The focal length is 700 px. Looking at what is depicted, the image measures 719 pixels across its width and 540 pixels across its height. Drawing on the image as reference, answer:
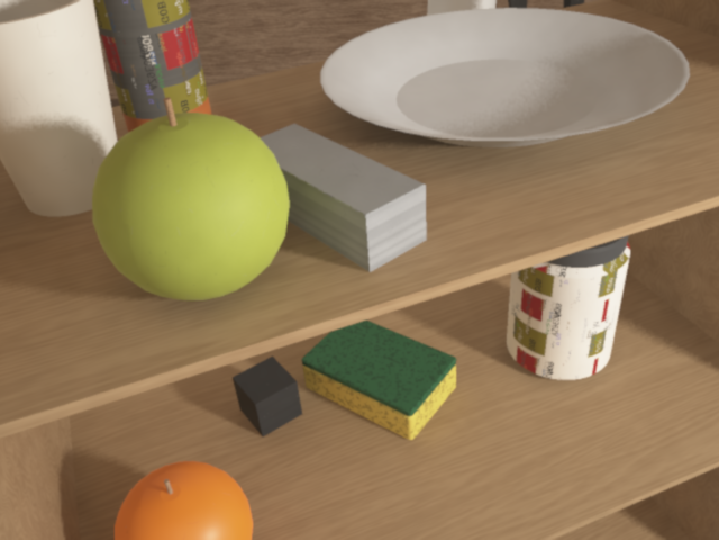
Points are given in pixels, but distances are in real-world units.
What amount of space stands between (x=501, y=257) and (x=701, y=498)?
46.9 cm

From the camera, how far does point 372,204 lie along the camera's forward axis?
0.281 metres

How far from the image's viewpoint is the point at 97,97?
1.076ft

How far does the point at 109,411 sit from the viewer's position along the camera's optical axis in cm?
54.2

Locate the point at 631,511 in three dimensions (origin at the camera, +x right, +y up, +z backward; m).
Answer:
(0.268, -0.237, -0.693)

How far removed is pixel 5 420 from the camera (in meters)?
0.237

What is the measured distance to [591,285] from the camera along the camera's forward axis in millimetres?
476

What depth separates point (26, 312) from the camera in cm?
28.5

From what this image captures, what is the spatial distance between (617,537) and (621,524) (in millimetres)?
15

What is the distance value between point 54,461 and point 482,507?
27.7cm

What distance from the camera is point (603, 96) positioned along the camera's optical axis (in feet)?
1.321

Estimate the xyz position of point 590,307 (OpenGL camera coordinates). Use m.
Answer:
(0.160, -0.026, -0.488)

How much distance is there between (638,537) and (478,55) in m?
0.483

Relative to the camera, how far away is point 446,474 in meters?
0.475

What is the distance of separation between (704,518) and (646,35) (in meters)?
0.442

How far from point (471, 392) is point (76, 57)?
36.1 cm

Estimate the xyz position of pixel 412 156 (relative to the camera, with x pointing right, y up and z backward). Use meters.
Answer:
(0.028, 0.060, -0.371)

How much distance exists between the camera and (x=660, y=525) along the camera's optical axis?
26.73 inches
